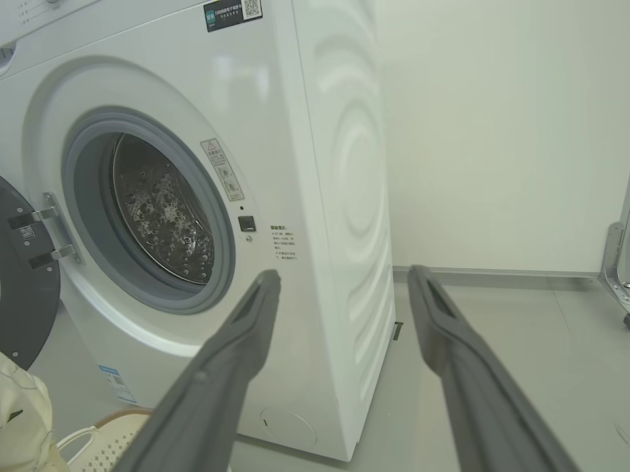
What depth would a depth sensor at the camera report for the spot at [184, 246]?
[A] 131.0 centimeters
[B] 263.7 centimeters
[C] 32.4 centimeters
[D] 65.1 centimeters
[D] 65.1 centimeters
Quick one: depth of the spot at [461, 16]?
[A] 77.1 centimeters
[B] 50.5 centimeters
[A] 77.1 centimeters
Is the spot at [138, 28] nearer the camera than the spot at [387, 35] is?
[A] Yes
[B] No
[A] Yes
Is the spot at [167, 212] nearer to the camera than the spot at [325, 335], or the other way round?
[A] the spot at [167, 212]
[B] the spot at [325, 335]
[B] the spot at [325, 335]
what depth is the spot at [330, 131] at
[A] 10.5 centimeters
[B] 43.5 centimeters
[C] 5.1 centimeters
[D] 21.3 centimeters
[B] 43.5 centimeters
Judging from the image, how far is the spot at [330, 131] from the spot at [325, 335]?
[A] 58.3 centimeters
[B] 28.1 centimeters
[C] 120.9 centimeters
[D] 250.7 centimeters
[B] 28.1 centimeters
